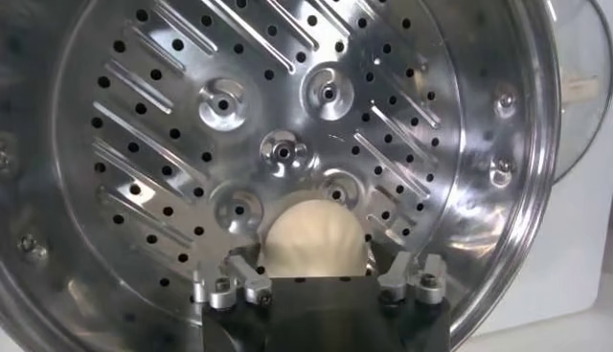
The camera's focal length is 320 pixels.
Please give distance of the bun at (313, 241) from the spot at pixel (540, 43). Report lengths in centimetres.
approximately 18.2cm
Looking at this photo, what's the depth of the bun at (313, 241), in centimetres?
approximately 22.9cm
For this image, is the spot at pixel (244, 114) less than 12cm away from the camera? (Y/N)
N
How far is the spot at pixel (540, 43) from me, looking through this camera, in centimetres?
approximately 17.3cm
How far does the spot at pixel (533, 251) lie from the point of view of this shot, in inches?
approximately 19.4in
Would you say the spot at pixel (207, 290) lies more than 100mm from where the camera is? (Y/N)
Y
